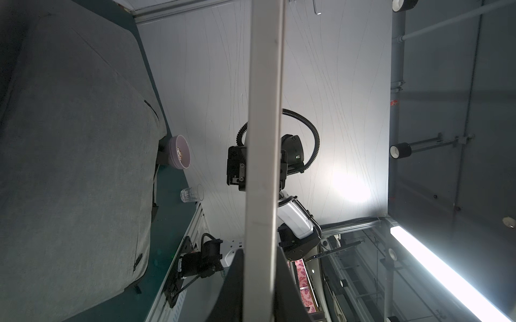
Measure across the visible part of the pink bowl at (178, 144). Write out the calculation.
Physical size ≈ 11.2 cm
Opposite edges: (177, 135), (180, 169)
Size in the image = √((180 − 177)² + (169 − 135)²) = 34 px
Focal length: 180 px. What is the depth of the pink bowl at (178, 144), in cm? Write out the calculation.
Distance = focal length × physical size ÷ size in the image = 180 × 11.2 ÷ 34 = 59.3 cm
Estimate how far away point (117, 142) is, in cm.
34.3
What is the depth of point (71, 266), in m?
0.249
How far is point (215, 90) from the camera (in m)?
0.714
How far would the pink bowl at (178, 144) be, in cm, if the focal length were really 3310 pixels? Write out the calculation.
Distance = focal length × physical size ÷ size in the image = 3310 × 11.2 ÷ 34 = 1090.4 cm
